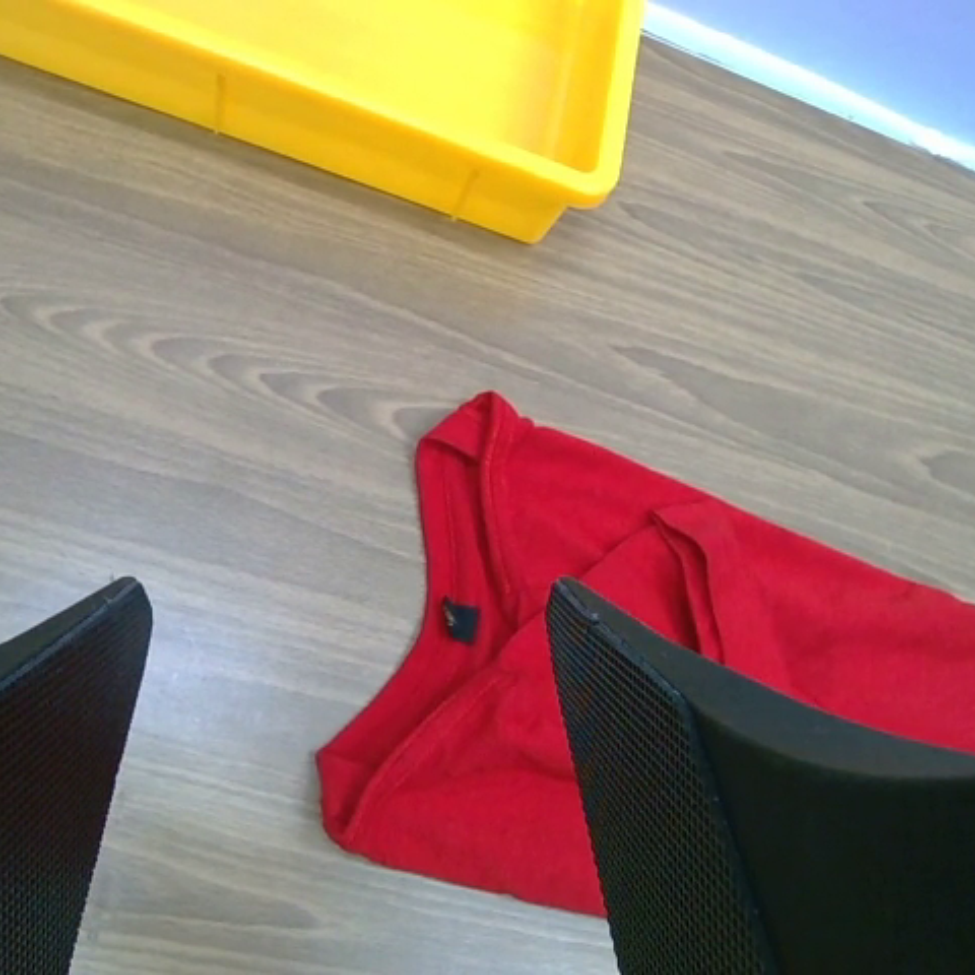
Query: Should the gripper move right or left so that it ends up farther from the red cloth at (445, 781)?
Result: left
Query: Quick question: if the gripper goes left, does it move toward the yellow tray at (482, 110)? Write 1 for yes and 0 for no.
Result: 0
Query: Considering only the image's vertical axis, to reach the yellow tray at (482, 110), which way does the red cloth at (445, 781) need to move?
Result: up
